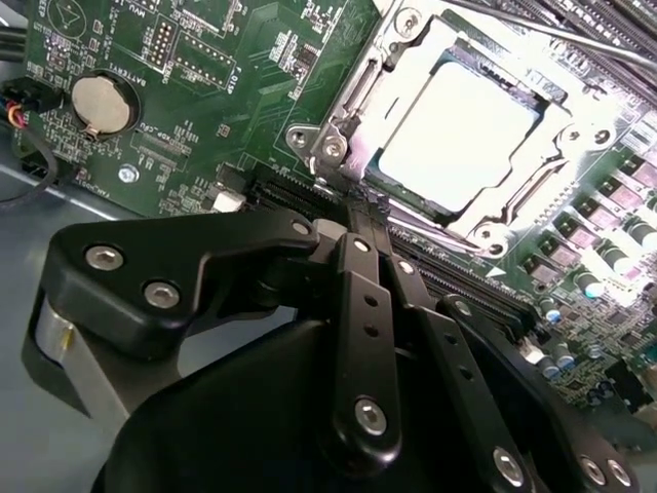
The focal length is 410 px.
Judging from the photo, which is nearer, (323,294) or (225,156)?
(323,294)

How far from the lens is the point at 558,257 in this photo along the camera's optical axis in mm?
164

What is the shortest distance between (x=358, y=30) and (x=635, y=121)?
102mm

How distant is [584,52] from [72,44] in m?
0.17

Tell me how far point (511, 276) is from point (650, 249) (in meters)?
0.06

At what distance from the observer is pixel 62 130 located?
6.00 inches

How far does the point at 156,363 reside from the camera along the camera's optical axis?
71mm

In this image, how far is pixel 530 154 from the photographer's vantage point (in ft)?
0.47

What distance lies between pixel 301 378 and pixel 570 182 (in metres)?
0.14

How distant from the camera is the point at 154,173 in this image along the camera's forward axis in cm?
16.0

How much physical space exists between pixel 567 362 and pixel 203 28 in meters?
0.21

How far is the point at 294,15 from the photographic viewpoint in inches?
5.09

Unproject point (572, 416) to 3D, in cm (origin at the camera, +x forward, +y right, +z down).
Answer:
(8.9, 5.4, 3.8)

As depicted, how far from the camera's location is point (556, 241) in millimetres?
164

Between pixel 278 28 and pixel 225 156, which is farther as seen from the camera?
pixel 225 156

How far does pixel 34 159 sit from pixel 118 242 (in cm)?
10.6

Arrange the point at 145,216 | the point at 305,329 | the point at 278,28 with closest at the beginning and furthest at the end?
the point at 305,329, the point at 278,28, the point at 145,216

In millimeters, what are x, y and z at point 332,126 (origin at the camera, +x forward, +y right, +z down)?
(142, 2, -41)

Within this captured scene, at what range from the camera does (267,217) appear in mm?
108

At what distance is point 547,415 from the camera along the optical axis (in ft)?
0.28

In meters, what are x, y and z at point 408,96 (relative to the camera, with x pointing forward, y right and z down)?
(0.134, 0.027, -0.049)

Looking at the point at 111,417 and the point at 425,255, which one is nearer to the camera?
the point at 111,417

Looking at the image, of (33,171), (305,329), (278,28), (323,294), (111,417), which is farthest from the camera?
(33,171)
